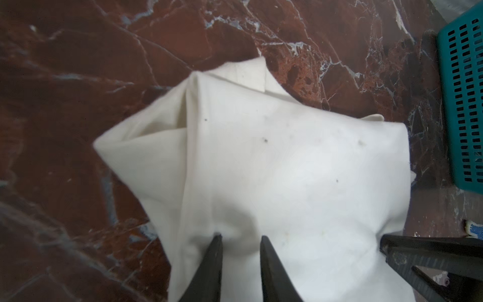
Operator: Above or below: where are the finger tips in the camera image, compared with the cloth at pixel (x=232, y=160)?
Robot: Below.
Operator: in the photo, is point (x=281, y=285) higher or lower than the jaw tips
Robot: Lower.
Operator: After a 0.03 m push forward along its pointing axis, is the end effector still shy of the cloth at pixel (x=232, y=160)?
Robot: No.
